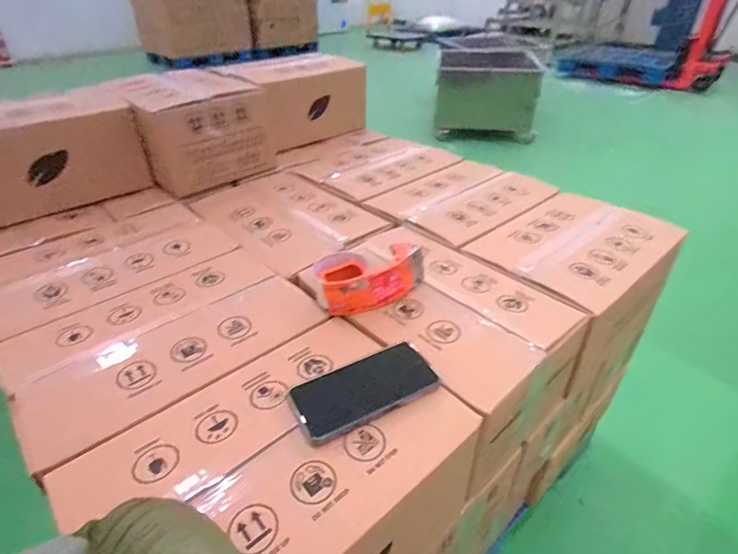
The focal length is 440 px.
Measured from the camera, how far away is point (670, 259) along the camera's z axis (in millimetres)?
783

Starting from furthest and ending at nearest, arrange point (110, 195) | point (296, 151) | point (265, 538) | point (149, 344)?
point (296, 151) → point (110, 195) → point (149, 344) → point (265, 538)

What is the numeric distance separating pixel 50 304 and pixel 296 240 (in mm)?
384

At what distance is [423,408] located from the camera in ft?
1.567

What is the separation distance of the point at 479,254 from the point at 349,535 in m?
0.524

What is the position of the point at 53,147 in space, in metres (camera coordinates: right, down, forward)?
(-0.631, -0.259, 0.880)

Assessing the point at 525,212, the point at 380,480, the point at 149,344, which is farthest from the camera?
the point at 525,212

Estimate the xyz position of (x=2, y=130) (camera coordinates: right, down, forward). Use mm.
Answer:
(-664, -266, 797)

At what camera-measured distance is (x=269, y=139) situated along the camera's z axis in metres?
1.080

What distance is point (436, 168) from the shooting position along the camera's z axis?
3.556ft

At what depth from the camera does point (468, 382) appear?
519mm

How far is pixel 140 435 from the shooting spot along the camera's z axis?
46.7cm

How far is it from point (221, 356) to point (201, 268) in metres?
0.214

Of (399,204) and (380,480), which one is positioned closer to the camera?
(380,480)

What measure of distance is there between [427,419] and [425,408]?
0.045 feet

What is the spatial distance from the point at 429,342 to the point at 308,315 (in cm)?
17.5

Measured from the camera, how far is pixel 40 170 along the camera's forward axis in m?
0.848

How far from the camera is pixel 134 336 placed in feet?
1.916

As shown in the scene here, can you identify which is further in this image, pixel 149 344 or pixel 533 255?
pixel 533 255

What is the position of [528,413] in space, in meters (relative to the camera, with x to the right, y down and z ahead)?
(0.216, 0.185, 0.597)

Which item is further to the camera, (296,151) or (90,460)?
(296,151)

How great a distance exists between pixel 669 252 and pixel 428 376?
543 mm

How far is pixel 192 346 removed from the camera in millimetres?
569
